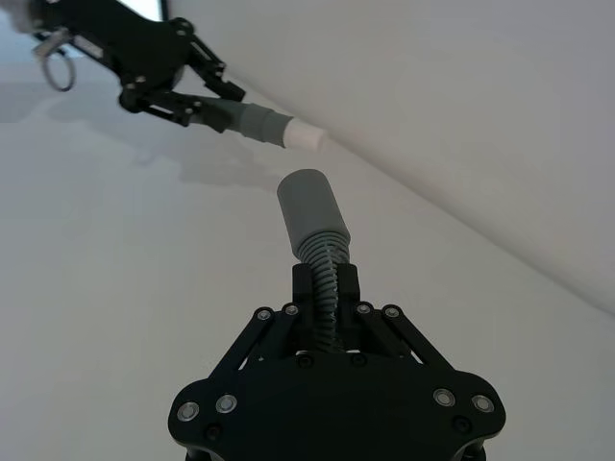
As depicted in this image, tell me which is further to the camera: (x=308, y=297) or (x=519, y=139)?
(x=519, y=139)

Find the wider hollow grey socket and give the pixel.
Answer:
(309, 204)

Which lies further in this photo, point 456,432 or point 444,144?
point 444,144

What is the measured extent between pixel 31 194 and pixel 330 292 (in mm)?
381

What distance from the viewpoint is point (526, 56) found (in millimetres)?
321

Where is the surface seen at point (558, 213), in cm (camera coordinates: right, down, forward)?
(23.3, -1.6, 35.0)

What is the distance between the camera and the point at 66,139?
470mm

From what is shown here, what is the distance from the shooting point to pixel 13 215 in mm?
365

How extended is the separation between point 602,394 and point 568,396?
0.03 metres

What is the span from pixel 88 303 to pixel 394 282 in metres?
0.26

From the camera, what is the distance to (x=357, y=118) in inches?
20.81

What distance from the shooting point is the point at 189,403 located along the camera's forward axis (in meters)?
0.10

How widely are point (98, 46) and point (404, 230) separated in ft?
1.03

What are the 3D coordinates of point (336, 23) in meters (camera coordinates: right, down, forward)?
(0.036, -0.272, 0.493)

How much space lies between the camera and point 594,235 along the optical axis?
0.33 meters

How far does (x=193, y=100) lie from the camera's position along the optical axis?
0.27m

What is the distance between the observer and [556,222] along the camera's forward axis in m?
0.35

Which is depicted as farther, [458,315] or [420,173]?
[420,173]
